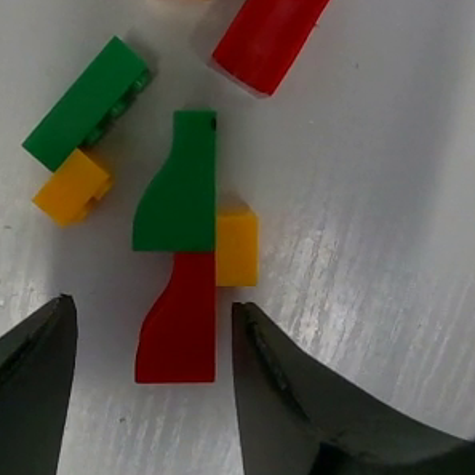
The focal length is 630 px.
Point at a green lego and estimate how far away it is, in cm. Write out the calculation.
Position in the image: (117, 75)
Endpoints: (42, 163), (135, 54)
Apparent size = √((135 - 42)² + (163 - 54)²) = 143 px
True size ≈ 3.2 cm
Depth = focal length × true size / apparent size = 630 × 3.2 / 143 = 14.1 cm
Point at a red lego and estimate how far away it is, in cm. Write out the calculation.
Position in the image: (263, 42)
Endpoints: (247, 0), (307, 37)
Apparent size = √((307 - 247)² + (37 - 0)²) = 70 px
True size ≈ 1.5 cm
Depth = focal length × true size / apparent size = 630 × 1.5 / 70 = 13.5 cm
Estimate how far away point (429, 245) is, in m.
0.158
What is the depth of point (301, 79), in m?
0.150
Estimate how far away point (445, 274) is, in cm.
15.9
